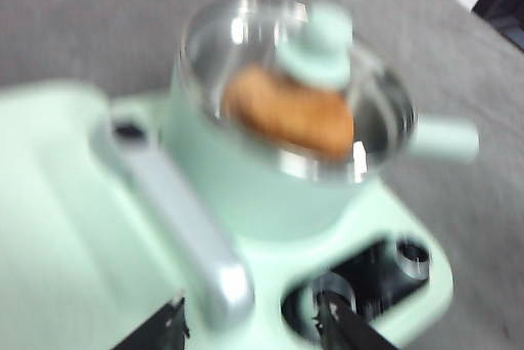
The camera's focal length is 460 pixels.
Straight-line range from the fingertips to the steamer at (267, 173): thirteen centimetres.
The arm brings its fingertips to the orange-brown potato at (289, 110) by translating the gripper two centimetres to the right, two centimetres up and eighteen centimetres forward.
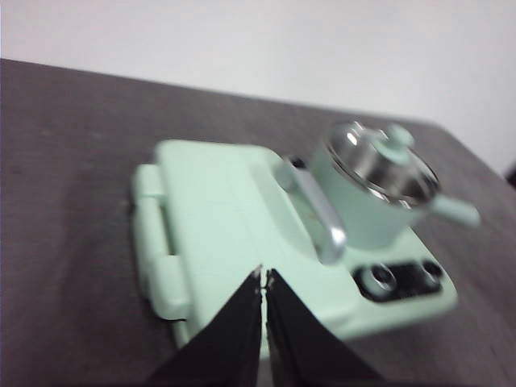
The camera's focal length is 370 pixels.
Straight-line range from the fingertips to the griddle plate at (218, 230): twenty-two centimetres.
